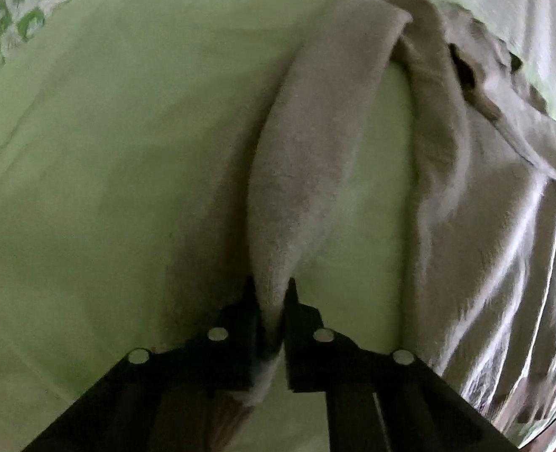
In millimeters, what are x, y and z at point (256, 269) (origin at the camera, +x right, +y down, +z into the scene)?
(-9, 19, 111)

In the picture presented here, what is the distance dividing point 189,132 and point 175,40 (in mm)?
87

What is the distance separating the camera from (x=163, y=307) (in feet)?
0.363

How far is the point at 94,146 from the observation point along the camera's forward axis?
11.5cm

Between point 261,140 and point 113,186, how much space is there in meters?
0.081

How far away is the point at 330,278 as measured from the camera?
0.130m

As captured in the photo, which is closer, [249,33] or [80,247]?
[80,247]

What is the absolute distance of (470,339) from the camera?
0.468ft

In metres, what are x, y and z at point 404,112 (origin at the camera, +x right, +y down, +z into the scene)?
(0.097, -0.086, 0.170)

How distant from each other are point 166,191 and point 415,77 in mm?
222

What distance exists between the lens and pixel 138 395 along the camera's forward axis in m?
0.052

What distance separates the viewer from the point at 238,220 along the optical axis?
12.8 centimetres

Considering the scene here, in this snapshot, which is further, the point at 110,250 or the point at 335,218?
the point at 335,218

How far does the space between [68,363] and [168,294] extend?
2.98 inches

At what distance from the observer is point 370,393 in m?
0.055

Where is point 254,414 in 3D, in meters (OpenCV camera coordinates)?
(-0.011, 0.098, 0.109)

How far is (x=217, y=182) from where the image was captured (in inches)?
5.01

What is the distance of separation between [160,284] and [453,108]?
0.806 ft

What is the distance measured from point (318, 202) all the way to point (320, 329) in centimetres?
6.5

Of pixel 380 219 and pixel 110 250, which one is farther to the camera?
pixel 380 219

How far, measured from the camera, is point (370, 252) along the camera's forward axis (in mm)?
138
